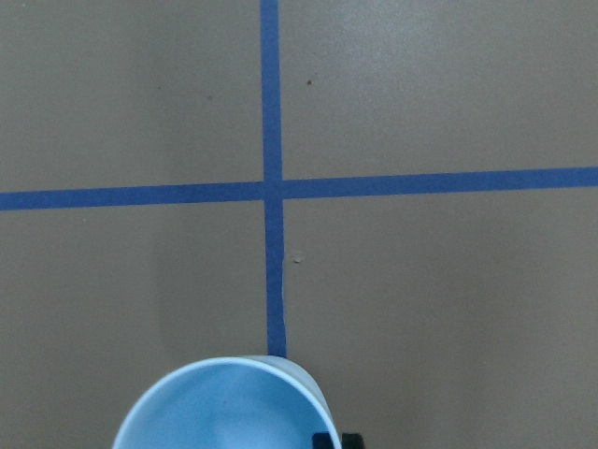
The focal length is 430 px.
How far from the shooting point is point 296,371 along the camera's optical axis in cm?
21.4

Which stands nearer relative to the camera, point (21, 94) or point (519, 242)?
point (519, 242)

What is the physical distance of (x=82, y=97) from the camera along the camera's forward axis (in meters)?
0.241

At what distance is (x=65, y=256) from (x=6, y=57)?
121 millimetres

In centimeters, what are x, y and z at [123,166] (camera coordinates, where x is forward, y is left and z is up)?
(23.7, 9.6, 3.1)

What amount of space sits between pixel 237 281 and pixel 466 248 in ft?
0.394

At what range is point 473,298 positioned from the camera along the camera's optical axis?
0.720 ft

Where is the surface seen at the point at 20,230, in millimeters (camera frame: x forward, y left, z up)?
(240, 156, -4)

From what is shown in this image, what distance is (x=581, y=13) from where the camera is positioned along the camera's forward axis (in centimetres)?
22.3

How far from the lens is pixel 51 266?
0.237 metres

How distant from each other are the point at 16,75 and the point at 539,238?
29.9 centimetres

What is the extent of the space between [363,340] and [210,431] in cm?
9.1

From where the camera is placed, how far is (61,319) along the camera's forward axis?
235 millimetres

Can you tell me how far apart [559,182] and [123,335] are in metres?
0.241

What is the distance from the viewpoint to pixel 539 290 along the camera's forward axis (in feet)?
0.713

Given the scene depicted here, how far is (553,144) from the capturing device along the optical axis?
0.221 metres

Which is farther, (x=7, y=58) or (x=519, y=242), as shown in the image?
(x=7, y=58)

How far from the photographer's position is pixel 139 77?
0.785ft

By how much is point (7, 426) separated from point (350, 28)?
0.937 ft

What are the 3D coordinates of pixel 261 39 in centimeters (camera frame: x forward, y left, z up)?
(23.5, 2.1, 10.0)
